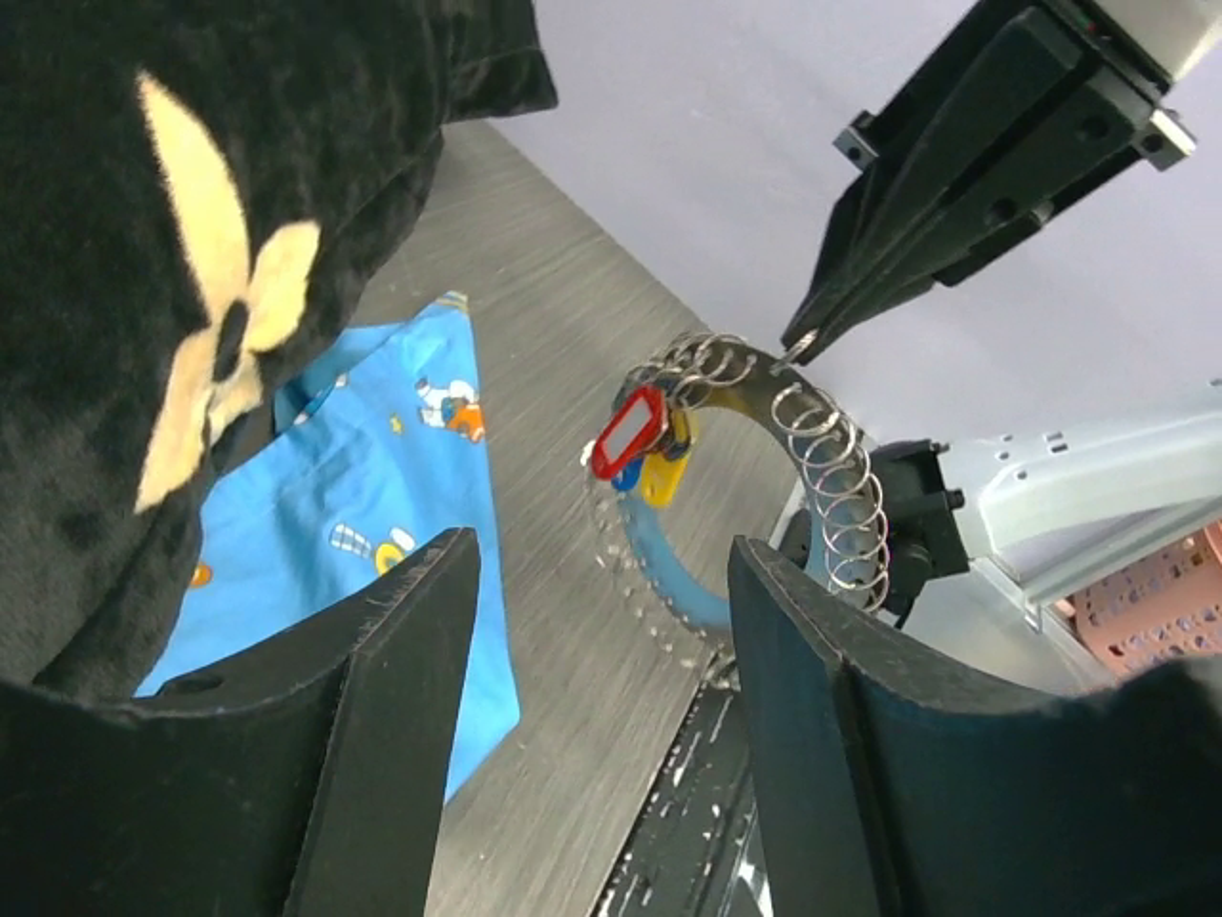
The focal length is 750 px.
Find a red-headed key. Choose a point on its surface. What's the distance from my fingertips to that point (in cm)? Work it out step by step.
Where the fingertips would meet: pixel (599, 547), depth ~ 14.9 cm
Red-headed key: pixel (638, 425), depth ~ 29.7 cm
Forward = object depth - fingertip depth = 29.7 - 14.9 = 14.8 cm
Right of the fingertips ~ 1.3 cm
Down from the fingertips ~ -3.1 cm
Total distance = sqrt(forward**2 + right**2 + down**2) = sqrt(14.8**2 + 1.3**2 + (-3.1)**2) = 15.2 cm
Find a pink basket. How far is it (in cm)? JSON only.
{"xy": [1152, 612], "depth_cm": 74.7}
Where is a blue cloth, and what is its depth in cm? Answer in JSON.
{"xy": [375, 467], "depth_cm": 38.7}
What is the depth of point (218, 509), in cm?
35.7
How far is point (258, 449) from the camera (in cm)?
38.8
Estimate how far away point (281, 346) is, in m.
0.307
